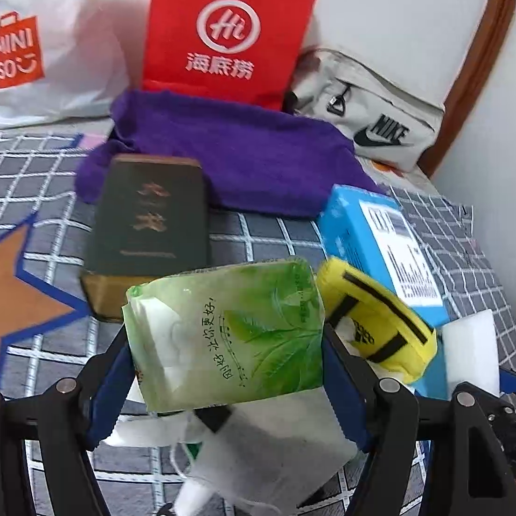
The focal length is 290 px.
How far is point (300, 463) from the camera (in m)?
0.139
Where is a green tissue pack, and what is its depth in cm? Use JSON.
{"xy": [232, 331], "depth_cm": 9.7}
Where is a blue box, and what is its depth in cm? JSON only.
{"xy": [381, 242], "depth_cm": 22.6}
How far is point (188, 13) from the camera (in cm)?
28.4
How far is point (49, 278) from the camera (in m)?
0.193
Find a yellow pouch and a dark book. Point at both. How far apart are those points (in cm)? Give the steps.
Yellow pouch: at (377, 317), depth ≈ 16.7 cm
Dark book: at (148, 228), depth ≈ 17.1 cm
Gap in the image plane ≈ 15.7 cm
Depth gap = 17.1 − 16.7 = 0.4 cm
Straight-line distance = √(gap in the image plane² + depth gap²) = √(15.7² + 0.4²) = 15.7 cm
